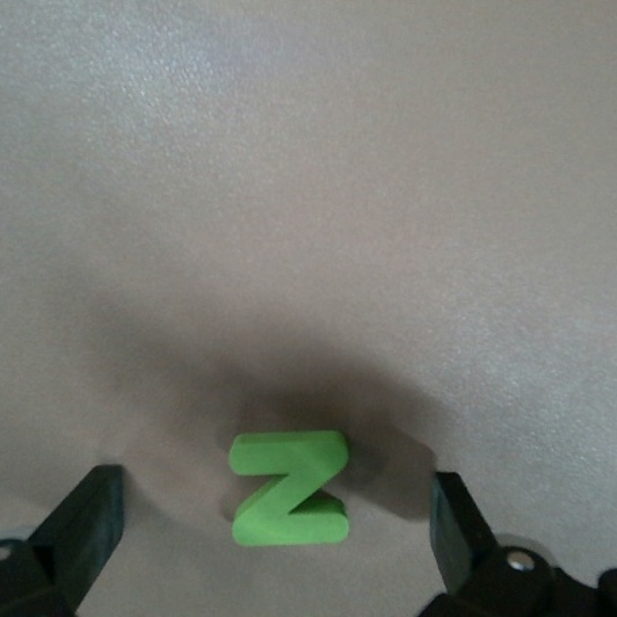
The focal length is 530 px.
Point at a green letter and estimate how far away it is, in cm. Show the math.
Position in the image: (284, 514)
Opposite edges: (287, 433), (292, 544)
Size in the image = √((292 - 287)² + (544 - 433)²) = 111 px
Real size ≈ 3.1 cm
Depth = focal length · real size / size in the image = 530 · 3.1 / 111 = 14.8 cm
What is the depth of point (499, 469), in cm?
14.9
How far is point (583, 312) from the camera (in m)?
0.144
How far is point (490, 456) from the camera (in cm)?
14.9
